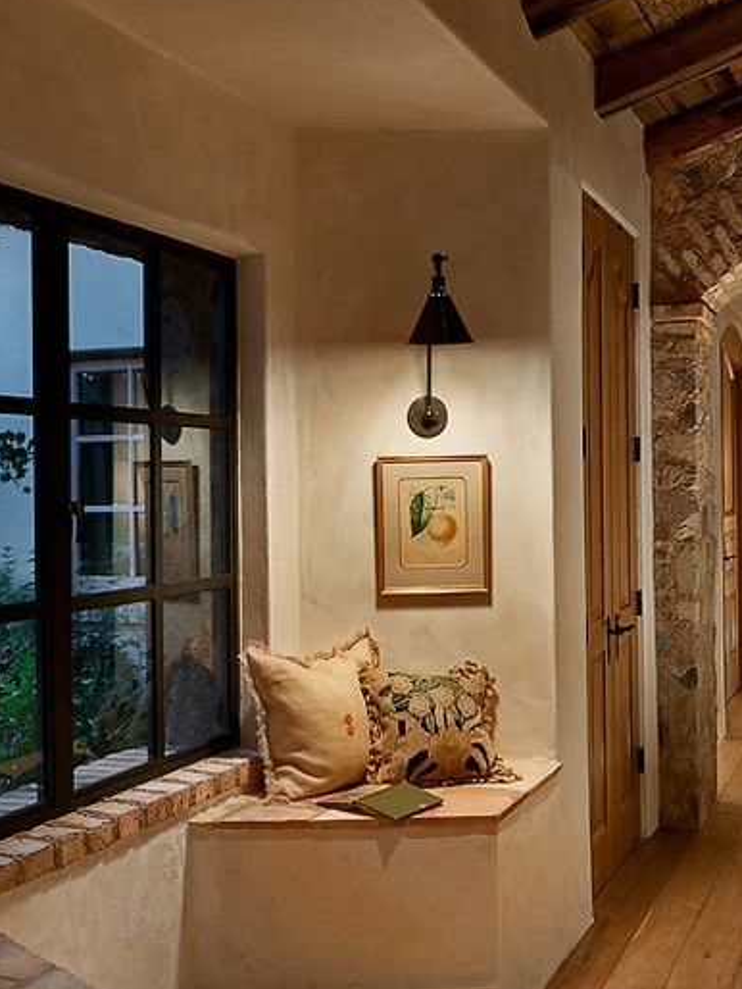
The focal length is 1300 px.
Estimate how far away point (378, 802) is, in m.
3.242
